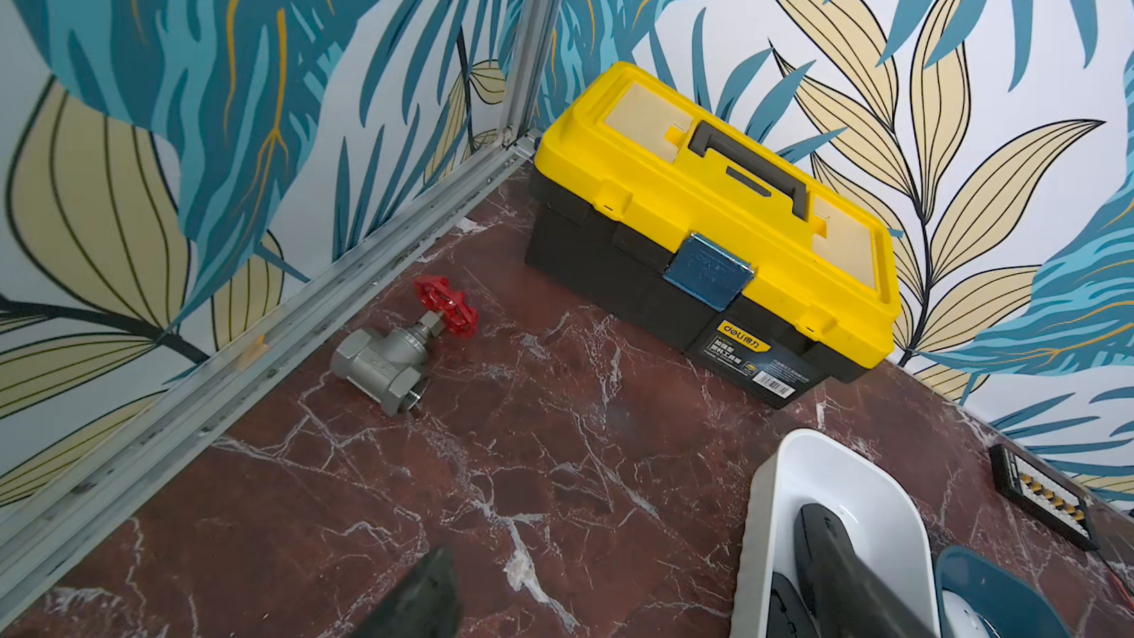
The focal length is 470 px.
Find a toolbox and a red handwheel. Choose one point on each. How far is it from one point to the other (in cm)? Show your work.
Toolbox: pixel (685, 228), depth ~ 39.5 cm
Red handwheel: pixel (445, 301), depth ~ 39.5 cm
Offset across the image ~ 21.2 cm
Depth offset = 39.5 - 39.5 = 0.0 cm
Distance = sqrt(offset across the image**2 + depth offset**2) = sqrt(21.2**2 + 0.0**2) = 21.2 cm
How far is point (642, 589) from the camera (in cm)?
37.2
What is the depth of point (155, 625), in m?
0.26
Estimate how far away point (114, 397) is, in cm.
31.9
